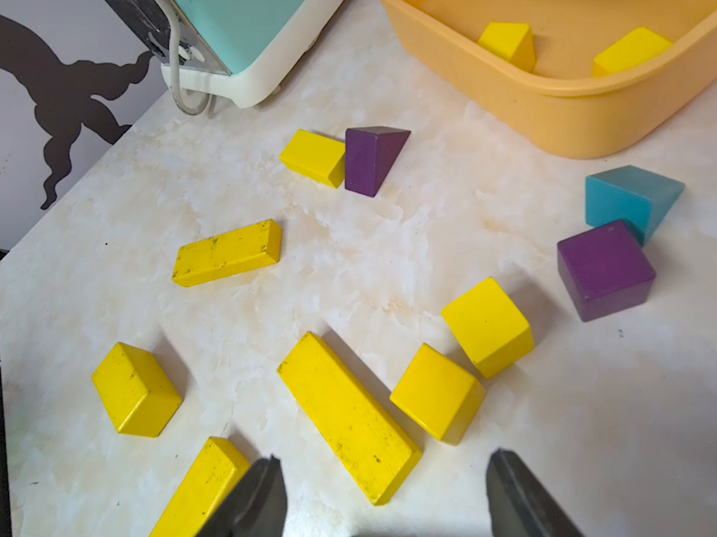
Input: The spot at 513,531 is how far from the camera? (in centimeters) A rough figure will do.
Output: 8 centimeters, roughly.
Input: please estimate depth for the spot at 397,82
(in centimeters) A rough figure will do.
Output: It's roughly 32 centimeters from the lens.
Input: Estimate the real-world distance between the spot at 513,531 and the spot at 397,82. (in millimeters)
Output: I'd say 309 millimeters.
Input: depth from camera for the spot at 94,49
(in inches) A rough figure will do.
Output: Depth: 20 inches.
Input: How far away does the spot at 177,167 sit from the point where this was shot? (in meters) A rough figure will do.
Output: Close to 0.41 meters.
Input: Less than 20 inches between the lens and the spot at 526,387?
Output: yep
